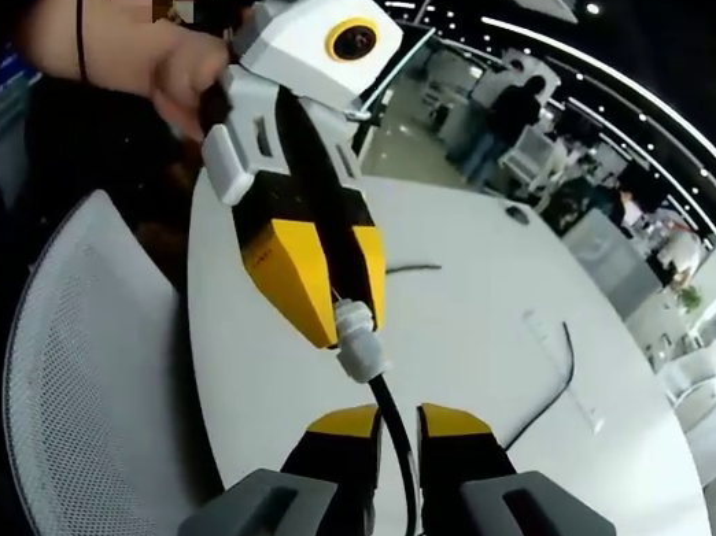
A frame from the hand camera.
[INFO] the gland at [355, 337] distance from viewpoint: 11.1 centimetres.
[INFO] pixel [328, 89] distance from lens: 13.8 centimetres.
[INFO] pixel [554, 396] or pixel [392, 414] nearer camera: Pixel [392, 414].
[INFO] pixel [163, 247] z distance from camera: 55.4 centimetres.
